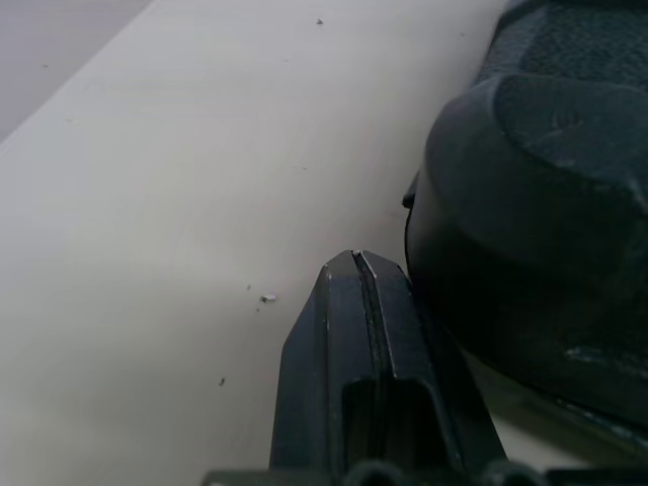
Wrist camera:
As the crow flies, the surface at x=529, y=388 to the surface at x=312, y=211 is 81 mm.
The 3D distance between the surface at x=243, y=298 and the surface at x=272, y=258 comes to 15 mm.
The Euclidean distance from the surface at x=289, y=230 to the surface at x=312, y=149 measures 36 mm.
The picture puts the surface at x=312, y=211 at a depth of 131 mm.
Relative to the camera, the surface at x=272, y=258 sits at a depth of 123 mm.
